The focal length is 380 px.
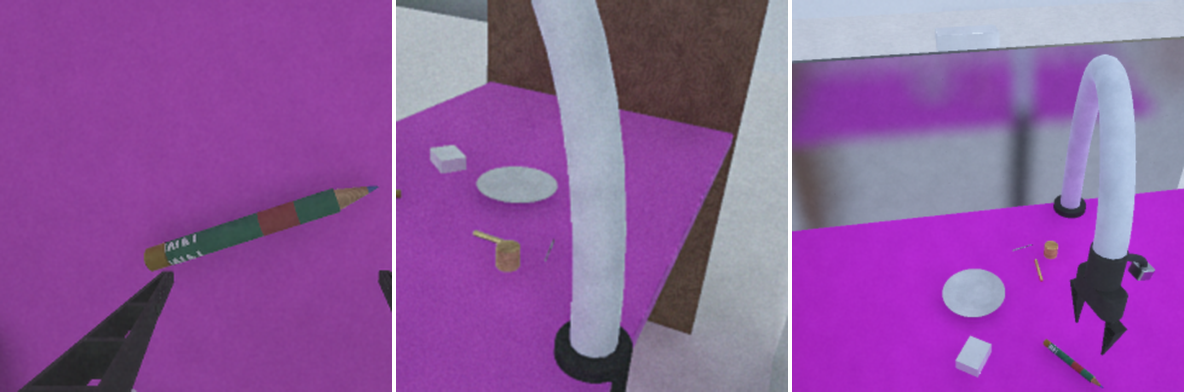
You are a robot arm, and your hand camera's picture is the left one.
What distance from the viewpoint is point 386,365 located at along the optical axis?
26.3cm

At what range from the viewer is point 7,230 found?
26.3 cm

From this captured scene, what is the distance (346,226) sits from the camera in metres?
0.225

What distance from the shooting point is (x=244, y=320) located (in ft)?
0.869

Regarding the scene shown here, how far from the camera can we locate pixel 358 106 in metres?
0.195

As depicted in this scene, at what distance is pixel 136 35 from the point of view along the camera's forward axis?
7.92 inches

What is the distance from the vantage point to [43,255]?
0.267 meters

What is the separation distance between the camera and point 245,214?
0.233m

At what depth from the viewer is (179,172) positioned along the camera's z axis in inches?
9.01
